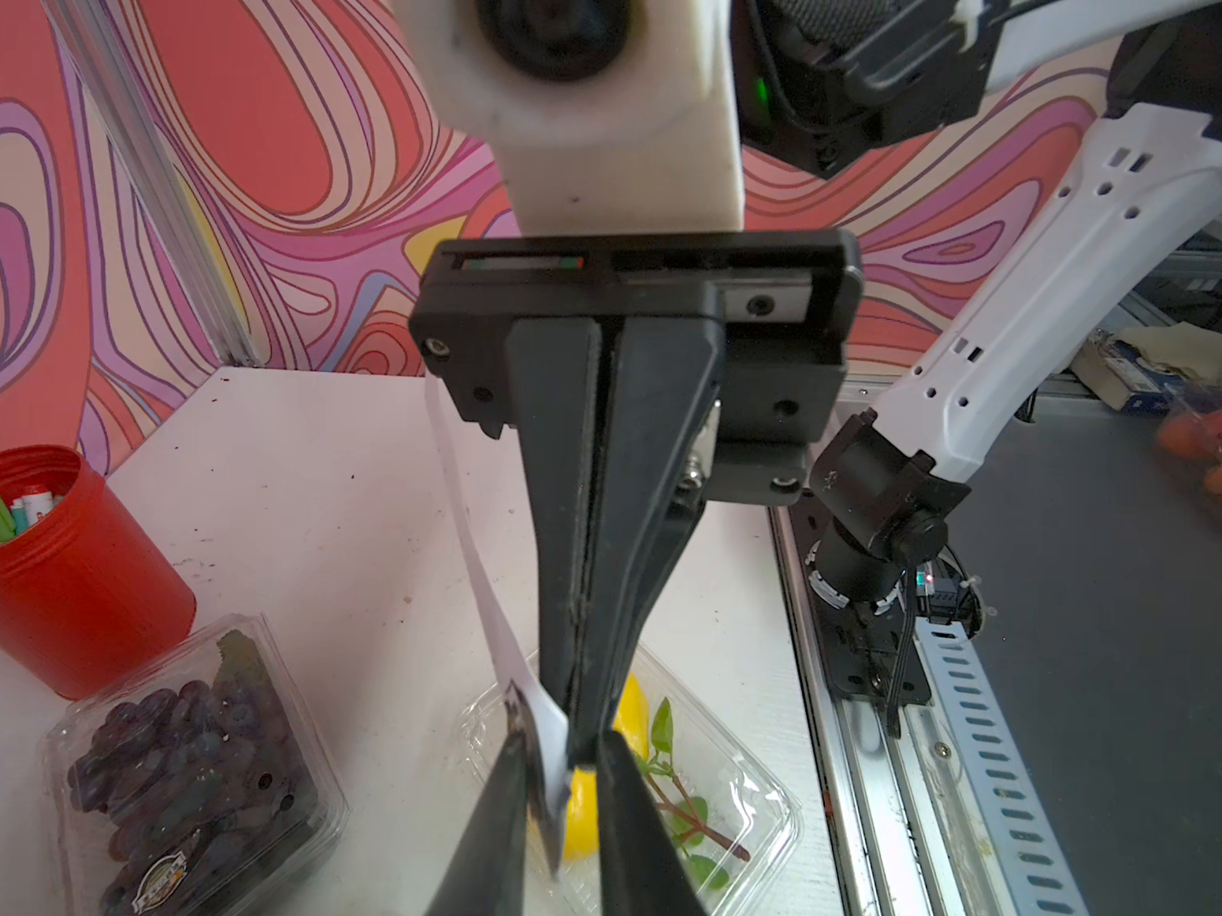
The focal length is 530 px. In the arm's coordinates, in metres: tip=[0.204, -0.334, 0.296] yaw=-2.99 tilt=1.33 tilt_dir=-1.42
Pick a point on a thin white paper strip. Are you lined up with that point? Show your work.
Thin white paper strip: at (543, 729)
Spot straight below the gripper: (562, 762)
Gap right in the image ≈ -0.003 m
Gap up in the image ≈ 0.001 m
Image right, in the arm's axes = (cos(yaw), sin(yaw)) = (cos(-2.99), sin(-2.99)) = (-0.989, -0.151)
Image up, in the arm's axes = (-sin(yaw), cos(yaw)) = (0.151, -0.989)
Move = gap right × image right + gap up × image up = -0.003 × (-0.989, -0.151) + 0.001 × (0.151, -0.989) = (0.003, -0.001) m
Target = tip + move = (0.204, -0.334) + (0.003, -0.001) = (0.207, -0.335) m
Distance to move = √(0.003² + (-0.001)²) = 0.003 m
Lined up (within 0.02 m)? 0.003 < 0.02, so yes
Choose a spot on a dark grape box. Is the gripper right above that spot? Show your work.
Dark grape box: at (292, 735)
Spot straight below the gripper: (562, 762)
Gap right in the image ≈ -0.170 m
Gap up in the image ≈ 0.107 m
Image right, in the arm's axes = (cos(yaw), sin(yaw)) = (cos(-2.99), sin(-2.99)) = (-0.989, -0.151)
Image up, in the arm's axes = (-sin(yaw), cos(yaw)) = (0.151, -0.989)
Move = gap right × image right + gap up × image up = -0.170 × (-0.989, -0.151) + 0.107 × (0.151, -0.989) = (0.184, -0.080) m
Target = tip + move = (0.204, -0.334) + (0.184, -0.080) = (0.388, -0.414) m
Distance to move = √(0.184² + (-0.080)²) = 0.201 m
Lined up (within 0.02 m)? 0.201 ≥ 0.02, so no
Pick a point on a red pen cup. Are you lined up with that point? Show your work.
Red pen cup: at (48, 589)
Spot straight below the gripper: (562, 762)
Gap right in the image ≈ -0.340 m
Gap up in the image ≈ 0.175 m
Image right, in the arm's axes = (cos(yaw), sin(yaw)) = (cos(-2.99), sin(-2.99)) = (-0.989, -0.151)
Image up, in the arm's axes = (-sin(yaw), cos(yaw)) = (0.151, -0.989)
Move = gap right × image right + gap up × image up = -0.340 × (-0.989, -0.151) + 0.175 × (0.151, -0.989) = (0.363, -0.122) m
Target = tip + move = (0.204, -0.334) + (0.363, -0.122) = (0.567, -0.456) m
Distance to move = √(0.363² + (-0.122)²) = 0.383 m
Lined up (within 0.02 m)? 0.383 ≥ 0.02, so no
